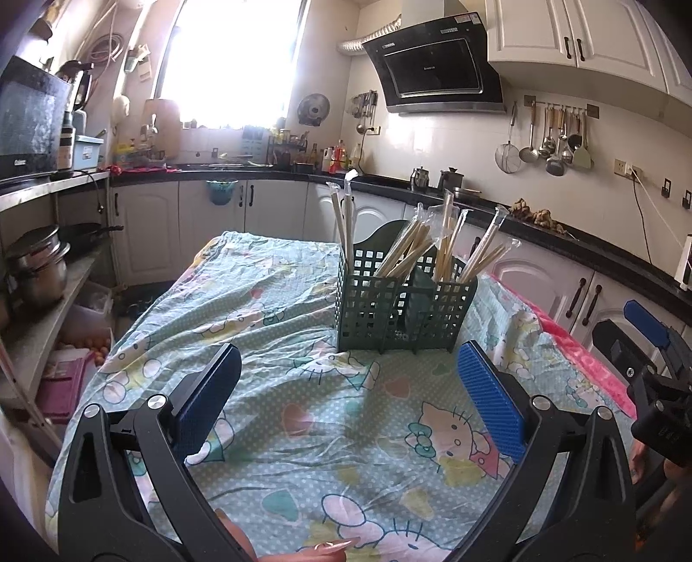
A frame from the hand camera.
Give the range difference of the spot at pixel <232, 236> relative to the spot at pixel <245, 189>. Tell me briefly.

About -750 millimetres.

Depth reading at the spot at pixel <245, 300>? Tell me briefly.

409 millimetres.

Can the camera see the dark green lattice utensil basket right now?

Yes.

